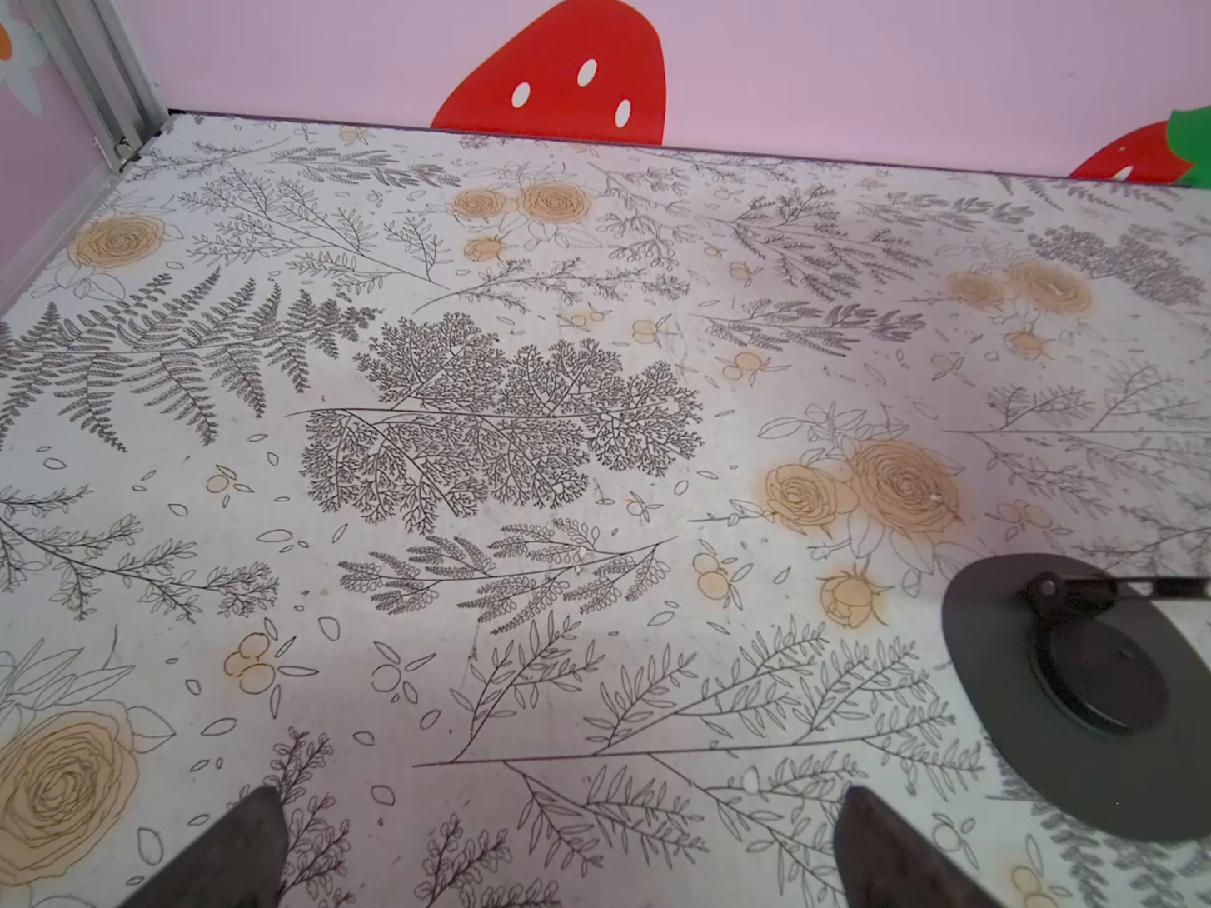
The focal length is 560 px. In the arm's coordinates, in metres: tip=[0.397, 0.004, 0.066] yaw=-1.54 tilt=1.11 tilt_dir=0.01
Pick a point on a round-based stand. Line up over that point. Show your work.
Round-based stand: at (1107, 712)
Spot straight below the gripper: (563, 848)
Offset right in the picture ≈ 0.155 m
Offset up in the picture ≈ 0.030 m
Picture right, in the arm's axes = (cos(yaw), sin(yaw)) = (cos(-1.54), sin(-1.54)) = (0.031, -1.000)
Picture up, in the arm's axes = (-sin(yaw), cos(yaw)) = (1.000, 0.031)
Move = offset right × picture right + offset up × picture up = 0.155 × (0.031, -1.000) + 0.030 × (1.000, 0.031) = (0.035, -0.154) m
Target = tip + move = (0.397, 0.004) + (0.035, -0.154) = (0.432, -0.150) m
Length of the move = √(0.035² + (-0.154)²) = 0.158 m
Already lined up (within 0.02 m)? 0.158 ≥ 0.02, so no
